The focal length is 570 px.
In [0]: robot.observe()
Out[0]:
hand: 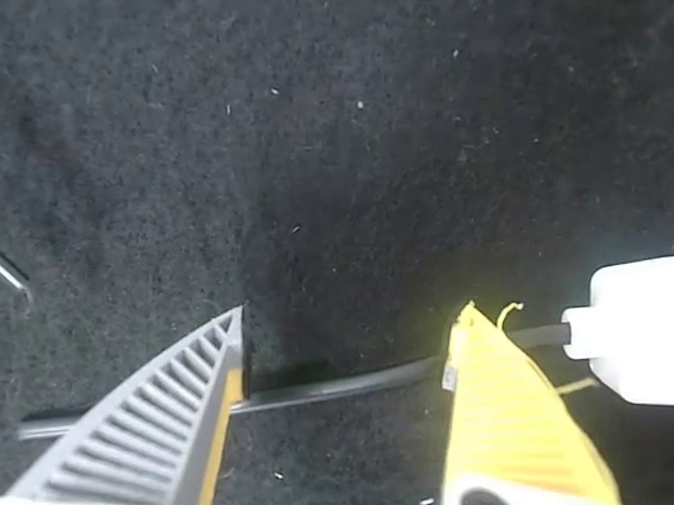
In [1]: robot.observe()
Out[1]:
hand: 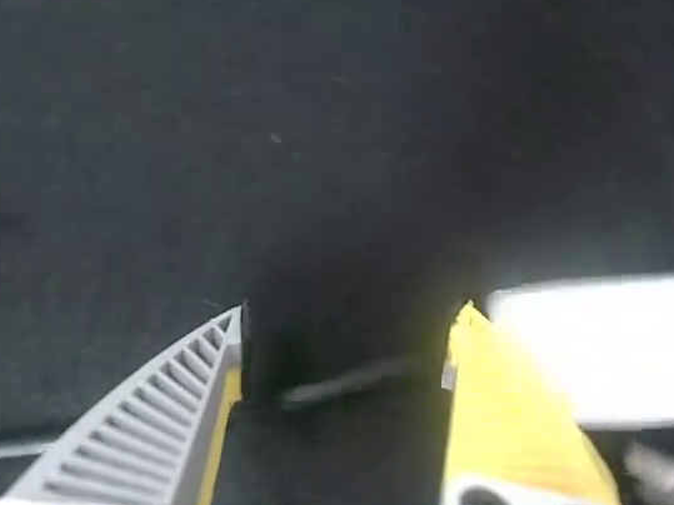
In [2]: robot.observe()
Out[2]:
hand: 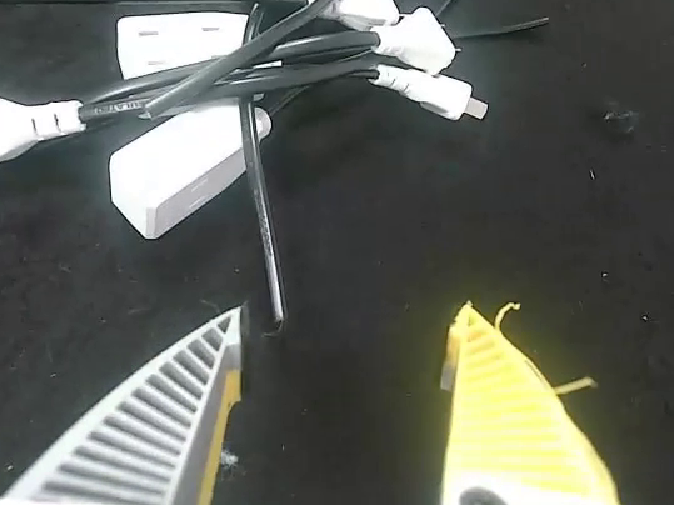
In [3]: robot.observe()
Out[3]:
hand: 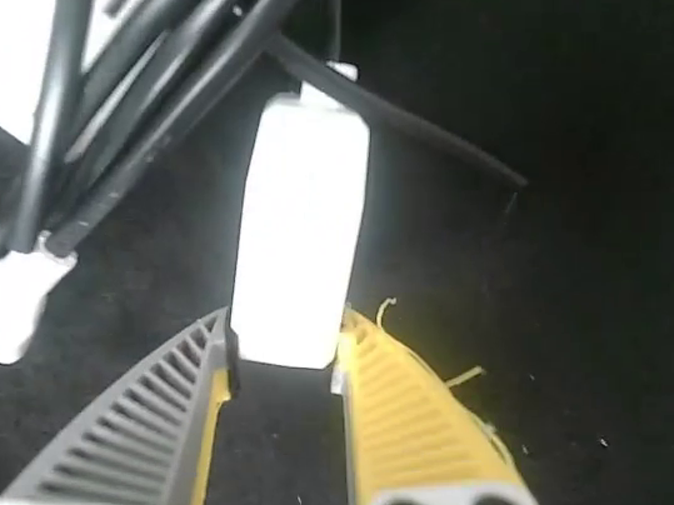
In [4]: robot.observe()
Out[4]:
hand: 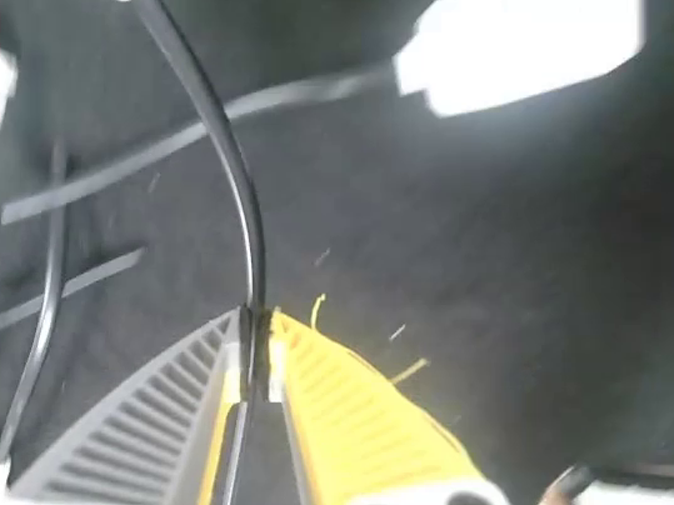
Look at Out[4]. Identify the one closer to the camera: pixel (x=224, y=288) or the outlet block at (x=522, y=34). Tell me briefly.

It's the outlet block at (x=522, y=34).

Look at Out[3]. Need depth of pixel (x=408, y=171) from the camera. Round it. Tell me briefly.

Maybe 12 cm.

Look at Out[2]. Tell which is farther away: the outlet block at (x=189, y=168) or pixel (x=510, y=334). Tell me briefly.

Looks like pixel (x=510, y=334).

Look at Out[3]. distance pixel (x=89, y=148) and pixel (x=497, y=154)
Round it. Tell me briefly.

I'd say 8 cm.

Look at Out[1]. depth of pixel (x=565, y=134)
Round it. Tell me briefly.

15 cm, roughly.

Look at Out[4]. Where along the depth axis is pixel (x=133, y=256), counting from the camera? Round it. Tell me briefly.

Pixel (x=133, y=256) sits about 21 cm away.

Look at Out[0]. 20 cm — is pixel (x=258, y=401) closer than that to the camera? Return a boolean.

True

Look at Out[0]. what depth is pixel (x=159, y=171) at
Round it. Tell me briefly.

Pixel (x=159, y=171) sits about 13 cm away.

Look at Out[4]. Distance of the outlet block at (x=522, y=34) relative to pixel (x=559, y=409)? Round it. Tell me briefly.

About 14 cm, straight-line.

